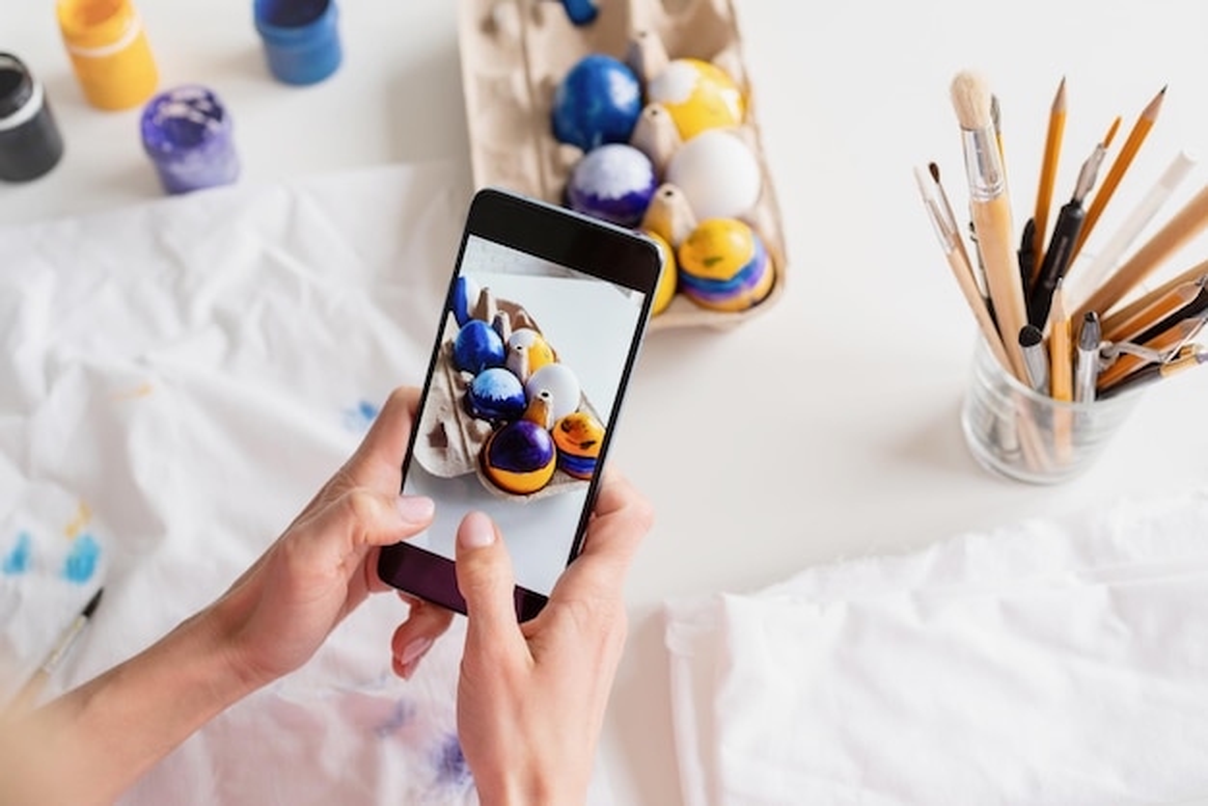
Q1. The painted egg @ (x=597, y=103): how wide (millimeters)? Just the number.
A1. 44

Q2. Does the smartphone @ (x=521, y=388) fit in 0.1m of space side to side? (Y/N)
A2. Y

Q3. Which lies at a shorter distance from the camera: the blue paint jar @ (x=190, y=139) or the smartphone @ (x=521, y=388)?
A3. smartphone

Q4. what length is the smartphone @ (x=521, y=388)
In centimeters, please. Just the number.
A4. 15.4

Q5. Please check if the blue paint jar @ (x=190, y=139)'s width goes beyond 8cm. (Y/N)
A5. N

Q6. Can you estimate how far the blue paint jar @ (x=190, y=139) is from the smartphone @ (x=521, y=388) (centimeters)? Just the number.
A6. 27.0

